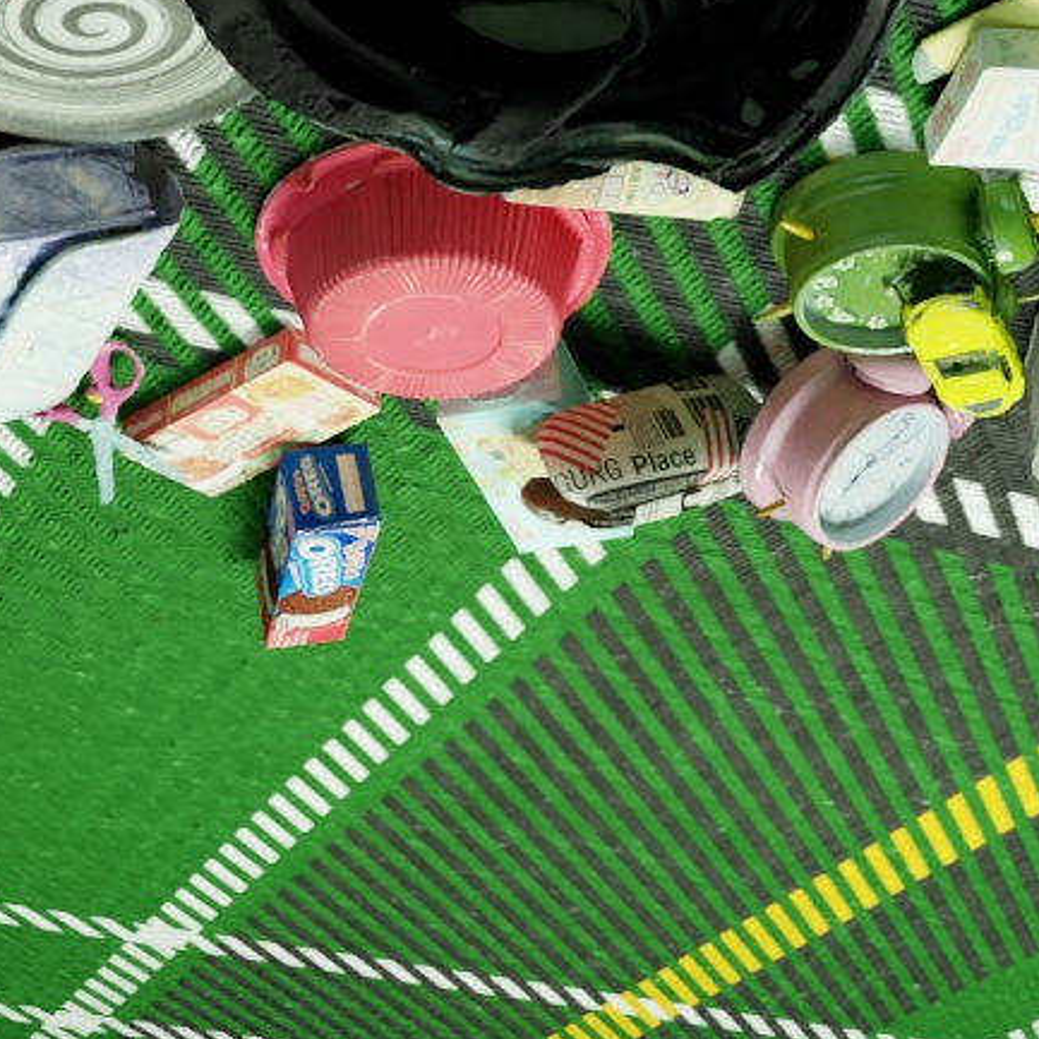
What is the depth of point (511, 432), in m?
1.28
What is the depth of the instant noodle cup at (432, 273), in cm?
116.5
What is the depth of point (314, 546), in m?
1.36
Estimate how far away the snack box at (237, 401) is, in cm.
130.9
